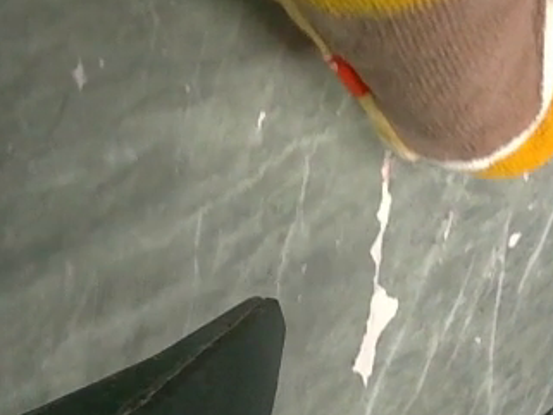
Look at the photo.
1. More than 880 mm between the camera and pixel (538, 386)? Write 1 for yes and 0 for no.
0
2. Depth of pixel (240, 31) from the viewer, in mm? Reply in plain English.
Roughly 175 mm from the viewpoint.
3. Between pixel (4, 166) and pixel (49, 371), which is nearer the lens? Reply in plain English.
Pixel (4, 166) is closest.
